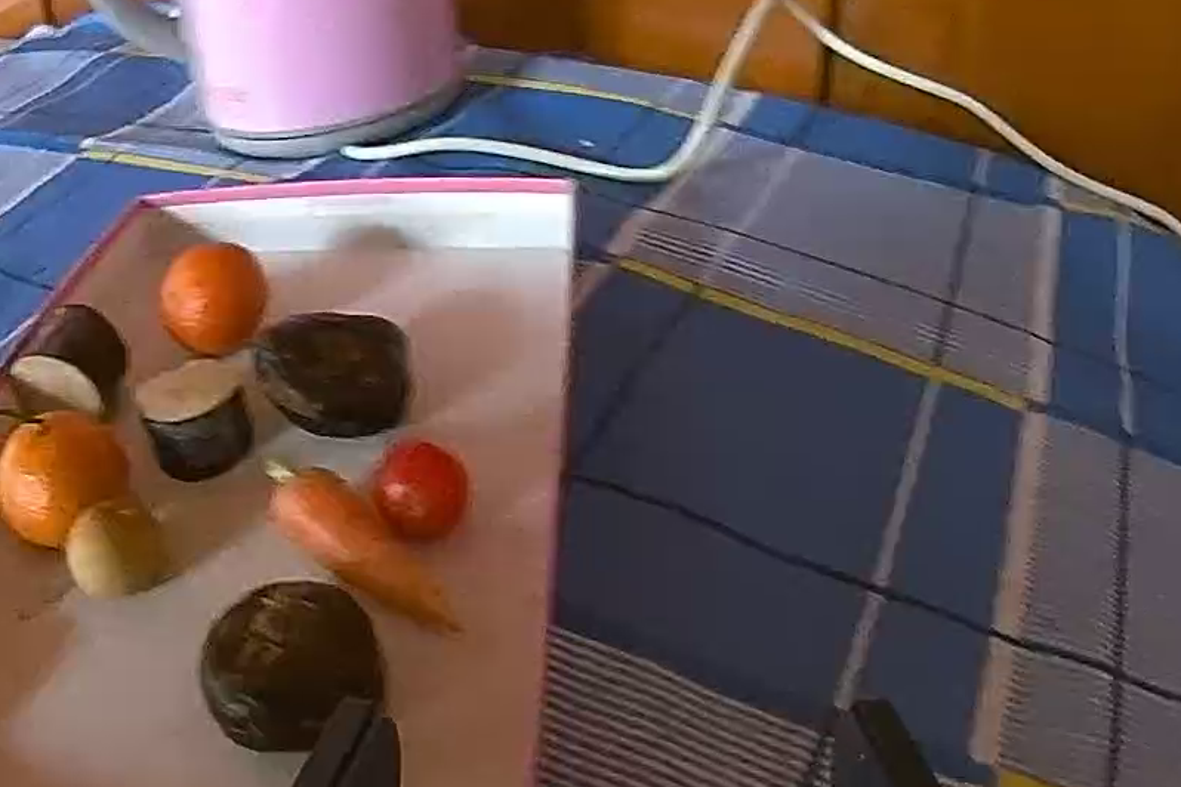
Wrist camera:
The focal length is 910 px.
Would the red tomato @ (424, 484) make it through a 43 millimetres-wide passage? Write 1 for yes and 0 for no. Answer: 1
Taking depth into account, what's the distance between the yellow-green fruit @ (111, 545) and the carrot @ (317, 511) (millimeters)? Leave out the unit. Answer: 56
How far do you reckon the red tomato @ (424, 484) is from the pink electric kettle @ (308, 17) (millimeters)? Leave out the unit. Answer: 275
